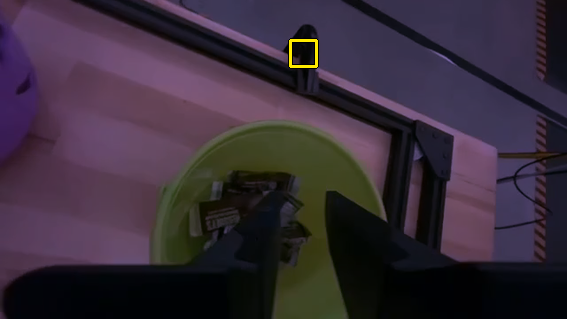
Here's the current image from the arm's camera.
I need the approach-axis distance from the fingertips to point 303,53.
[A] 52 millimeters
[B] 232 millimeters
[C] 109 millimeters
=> B
